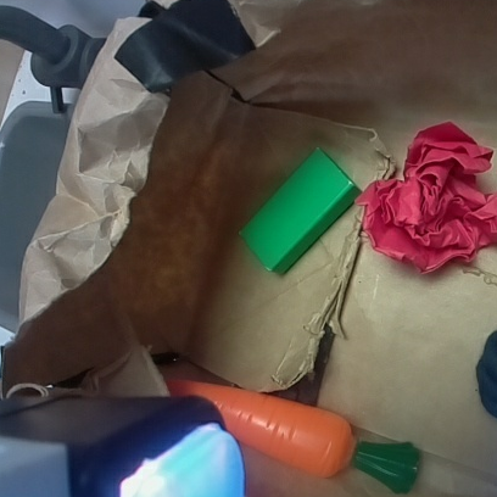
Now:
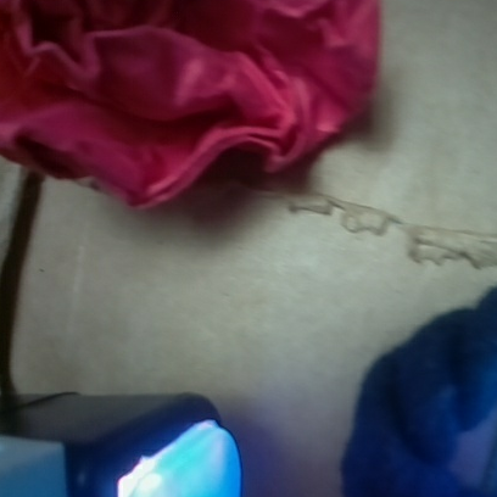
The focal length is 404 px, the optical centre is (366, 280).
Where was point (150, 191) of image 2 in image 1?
[426, 268]
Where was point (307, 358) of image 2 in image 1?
[463, 329]
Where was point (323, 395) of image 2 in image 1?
[468, 344]
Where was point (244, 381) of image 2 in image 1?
[438, 335]
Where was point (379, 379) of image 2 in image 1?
[493, 338]
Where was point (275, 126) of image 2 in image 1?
[468, 249]
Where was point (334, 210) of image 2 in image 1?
[481, 274]
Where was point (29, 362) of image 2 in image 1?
[351, 317]
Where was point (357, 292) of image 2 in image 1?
[486, 307]
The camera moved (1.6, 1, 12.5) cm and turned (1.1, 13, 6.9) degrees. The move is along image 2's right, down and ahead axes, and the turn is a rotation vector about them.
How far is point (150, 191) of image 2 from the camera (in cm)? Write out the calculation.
Same point in image 1: (426, 268)
Lens distortion: too large to triangulate
Depth ≈ 5.6 cm
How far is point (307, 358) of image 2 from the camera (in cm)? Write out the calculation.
Same point in image 1: (463, 329)
Lens distortion: small
With the camera's turn undone = (463, 329) rotated by (-1.1, -13, -6.9) degrees = (375, 329)
Shift in x = 375 - 307 = 68 px
Pixels from centre = 375 - 366 = 9 px
Depth = (focal length × move right - pixels from centre × move ahead) / shift = (404 × 1.6 - 9 × 12.5) / 68 = (646.4 - 112.5) / 68 = 533.9 / 68 = 7.9 cm
